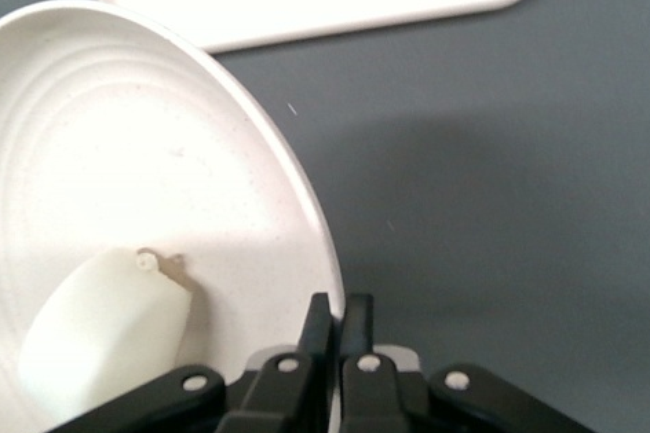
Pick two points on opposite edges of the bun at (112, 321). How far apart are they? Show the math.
Real size: about 6.4 cm
Edge pixels: (18, 369), (183, 287)
Size in pixels = sqrt((183 - 18)^2 + (369 - 287)^2) = 184 px
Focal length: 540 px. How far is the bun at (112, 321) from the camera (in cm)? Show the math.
Depth = focal length * real size / size in pixels = 540 * 6.4 / 184 = 18.8 cm
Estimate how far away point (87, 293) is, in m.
0.190
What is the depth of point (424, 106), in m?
0.336
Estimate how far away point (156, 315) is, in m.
0.192
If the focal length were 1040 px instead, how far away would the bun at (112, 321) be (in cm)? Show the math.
Depth = focal length * real size / size in pixels = 1040 * 6.4 / 184 = 36.2 cm
